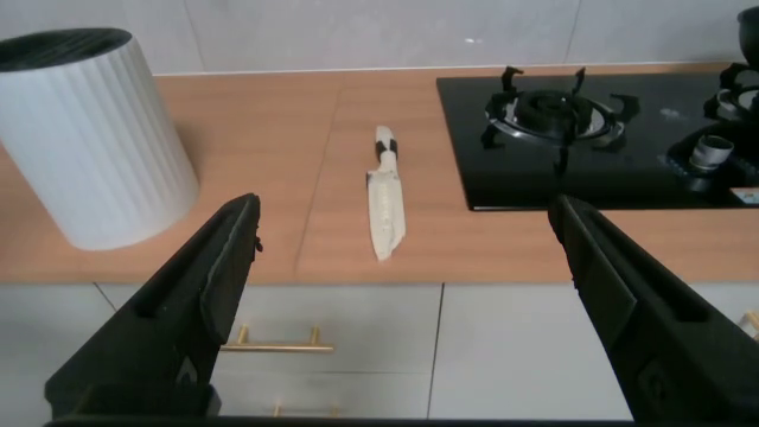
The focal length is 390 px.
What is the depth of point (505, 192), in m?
0.509
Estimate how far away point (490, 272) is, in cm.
41.9
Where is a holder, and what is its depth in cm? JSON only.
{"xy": [96, 141], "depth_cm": 36.3}
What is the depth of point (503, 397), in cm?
67.3
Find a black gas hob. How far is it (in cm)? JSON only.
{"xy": [617, 166], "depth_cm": 55.2}
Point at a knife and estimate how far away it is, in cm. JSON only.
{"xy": [386, 208], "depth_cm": 47.1}
